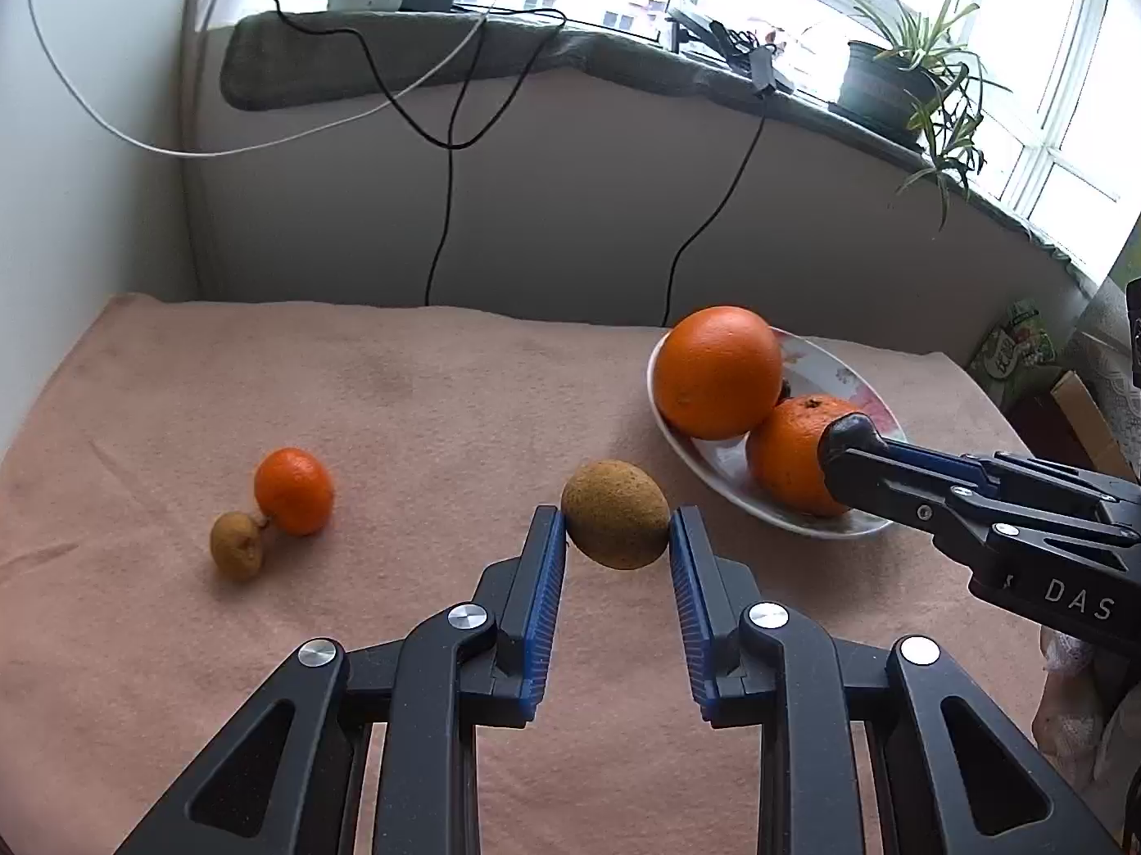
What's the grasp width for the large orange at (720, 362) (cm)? 6.3 centimeters
